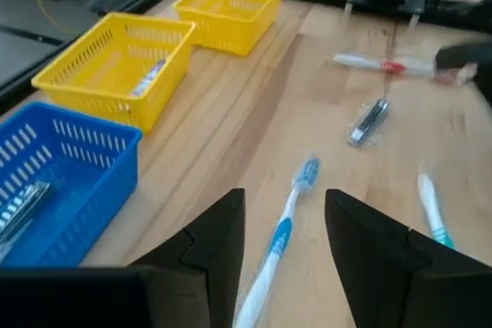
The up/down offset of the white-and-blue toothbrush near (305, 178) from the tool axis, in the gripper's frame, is 6.7 centimeters down.
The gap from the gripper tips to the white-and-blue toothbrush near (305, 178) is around 18.2 centimeters.
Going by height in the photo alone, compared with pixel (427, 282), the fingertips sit higher.
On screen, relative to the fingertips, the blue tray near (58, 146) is higher.
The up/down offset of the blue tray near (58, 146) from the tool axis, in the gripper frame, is 4.4 centimeters down.
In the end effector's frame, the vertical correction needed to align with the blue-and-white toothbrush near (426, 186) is 7.8 centimeters down.
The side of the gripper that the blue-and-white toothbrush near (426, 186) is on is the right.
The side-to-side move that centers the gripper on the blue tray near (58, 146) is 19.3 centimeters left.
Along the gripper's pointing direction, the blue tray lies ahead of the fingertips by 18.3 centimeters.
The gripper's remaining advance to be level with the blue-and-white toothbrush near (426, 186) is 17.2 centimeters.
